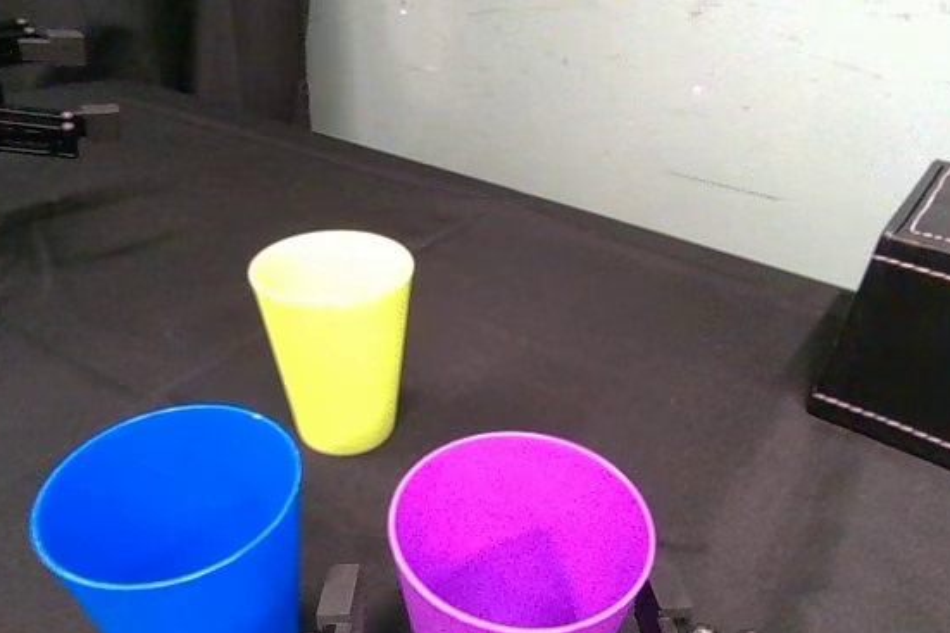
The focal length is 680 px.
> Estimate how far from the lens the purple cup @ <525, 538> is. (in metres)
0.207 m.
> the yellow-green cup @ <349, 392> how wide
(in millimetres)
53 mm.
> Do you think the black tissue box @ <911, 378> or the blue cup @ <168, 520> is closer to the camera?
The blue cup.
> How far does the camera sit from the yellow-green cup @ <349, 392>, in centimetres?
27.3 cm.
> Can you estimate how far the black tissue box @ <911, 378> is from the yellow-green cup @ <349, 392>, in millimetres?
240 mm.
